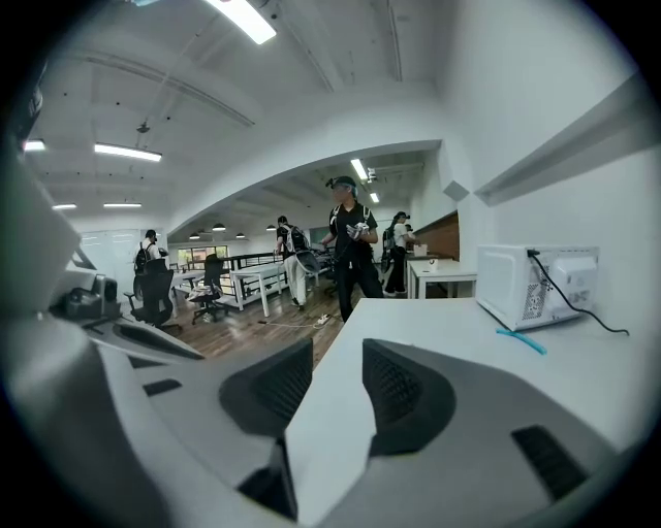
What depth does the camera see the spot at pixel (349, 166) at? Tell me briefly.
Estimated at 3.56 m.
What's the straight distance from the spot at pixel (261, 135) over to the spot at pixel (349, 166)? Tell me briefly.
2.24 m or so.
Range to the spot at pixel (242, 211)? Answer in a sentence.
The spot at pixel (242, 211) sits about 4.84 m away.
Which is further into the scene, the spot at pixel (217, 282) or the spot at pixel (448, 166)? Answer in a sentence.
The spot at pixel (217, 282) lies farther out.
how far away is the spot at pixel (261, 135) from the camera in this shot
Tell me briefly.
Estimated at 2.02 m.
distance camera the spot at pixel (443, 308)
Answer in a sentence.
Its depth is about 0.54 m.
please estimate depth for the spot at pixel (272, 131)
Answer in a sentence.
I'd estimate 1.94 m.
